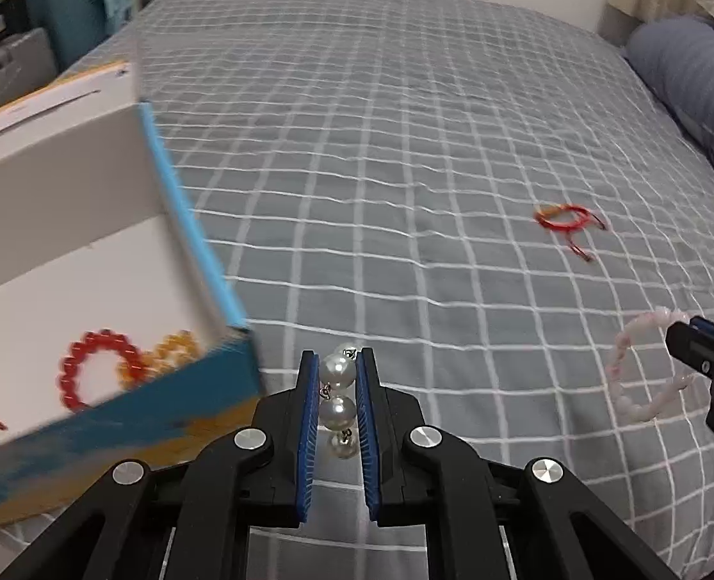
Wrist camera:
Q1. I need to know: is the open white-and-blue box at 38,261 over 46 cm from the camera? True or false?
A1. False.

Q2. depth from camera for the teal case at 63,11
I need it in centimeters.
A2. 55.9

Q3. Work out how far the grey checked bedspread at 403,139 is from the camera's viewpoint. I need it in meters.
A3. 0.452

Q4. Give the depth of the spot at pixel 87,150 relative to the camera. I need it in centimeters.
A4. 24.2

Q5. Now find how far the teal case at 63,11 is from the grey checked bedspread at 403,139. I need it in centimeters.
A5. 89.9

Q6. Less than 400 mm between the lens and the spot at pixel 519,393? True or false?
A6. True.

